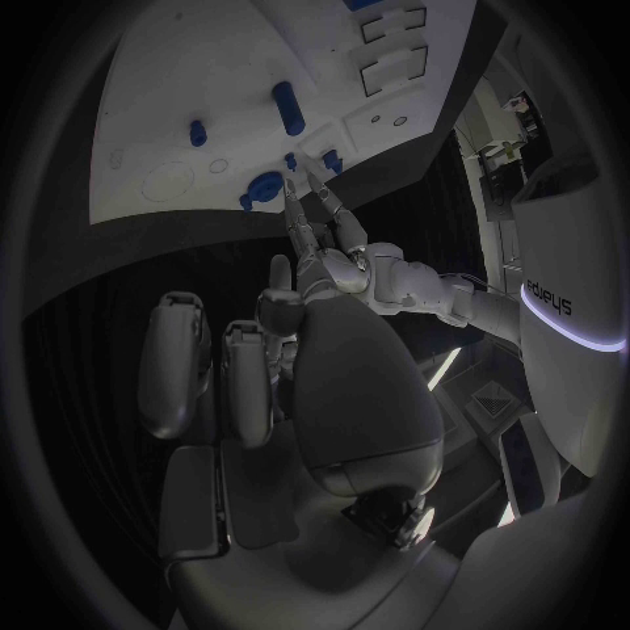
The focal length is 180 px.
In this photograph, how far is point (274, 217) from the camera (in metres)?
0.430

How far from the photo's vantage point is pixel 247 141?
5.56 inches

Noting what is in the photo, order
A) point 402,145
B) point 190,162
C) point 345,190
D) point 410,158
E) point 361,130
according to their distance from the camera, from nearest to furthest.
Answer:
point 190,162 < point 361,130 < point 402,145 < point 410,158 < point 345,190

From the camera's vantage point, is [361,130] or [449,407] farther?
[449,407]

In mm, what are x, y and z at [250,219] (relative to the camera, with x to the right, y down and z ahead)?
(-142, -175, 374)

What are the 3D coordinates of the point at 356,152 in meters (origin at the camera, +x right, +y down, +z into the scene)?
(0.080, -0.226, 0.255)

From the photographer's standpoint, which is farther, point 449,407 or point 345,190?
point 449,407

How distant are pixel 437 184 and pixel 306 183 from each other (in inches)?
56.28

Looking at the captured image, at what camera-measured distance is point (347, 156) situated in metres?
0.259

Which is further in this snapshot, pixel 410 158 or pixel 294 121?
pixel 410 158

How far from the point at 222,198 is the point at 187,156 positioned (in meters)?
0.109

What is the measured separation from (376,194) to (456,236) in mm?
1037

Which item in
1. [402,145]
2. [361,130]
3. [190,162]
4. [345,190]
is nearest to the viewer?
[190,162]

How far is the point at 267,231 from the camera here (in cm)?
51.8

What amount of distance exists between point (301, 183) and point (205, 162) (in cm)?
19.6

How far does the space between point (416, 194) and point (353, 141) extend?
52.97 inches

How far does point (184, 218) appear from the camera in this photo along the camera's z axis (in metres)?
0.223

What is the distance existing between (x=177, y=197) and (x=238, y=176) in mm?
84

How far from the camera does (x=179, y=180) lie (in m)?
0.143

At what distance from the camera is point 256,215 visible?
36.8 cm

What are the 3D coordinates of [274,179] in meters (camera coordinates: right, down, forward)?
(-0.054, -0.163, 0.234)

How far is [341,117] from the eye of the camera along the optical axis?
0.546ft

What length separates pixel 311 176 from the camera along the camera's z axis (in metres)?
0.261
